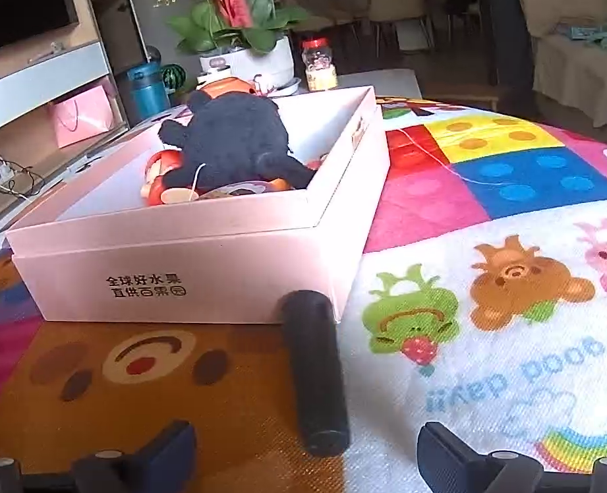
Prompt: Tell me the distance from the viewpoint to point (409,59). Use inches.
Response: That's 145.3 in.

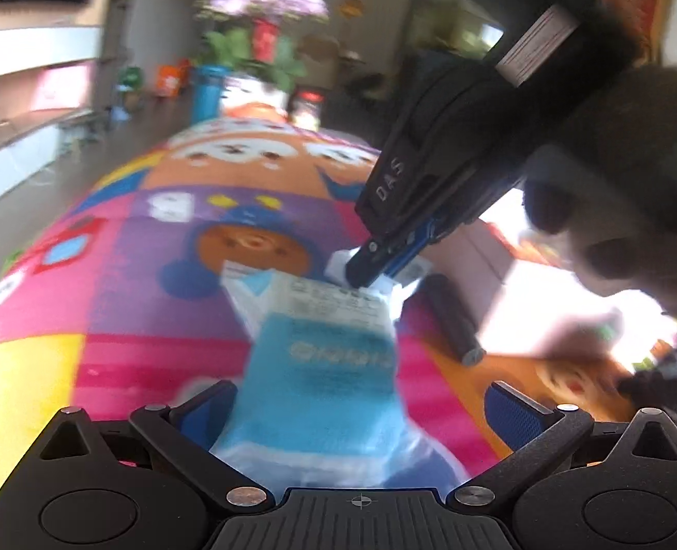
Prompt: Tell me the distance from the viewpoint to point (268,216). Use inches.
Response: That's 13.0 in.

